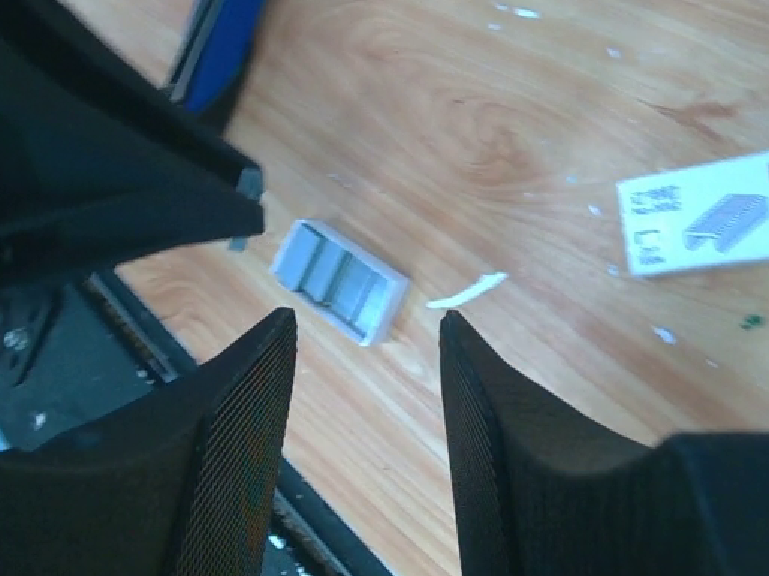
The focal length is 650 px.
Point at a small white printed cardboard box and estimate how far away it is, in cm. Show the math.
Location: (735, 211)
Endpoints: (721, 160), (736, 263)
Size in pixels = sqrt((736 - 721)^2 + (263 - 160)^2) = 104 px
True size: about 3.0 cm
Distance = focal length * true size / size in pixels = 650 * 3.0 / 104 = 18.8 cm
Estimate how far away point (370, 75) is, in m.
0.277
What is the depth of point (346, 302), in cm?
26.4
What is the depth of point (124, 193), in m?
0.178
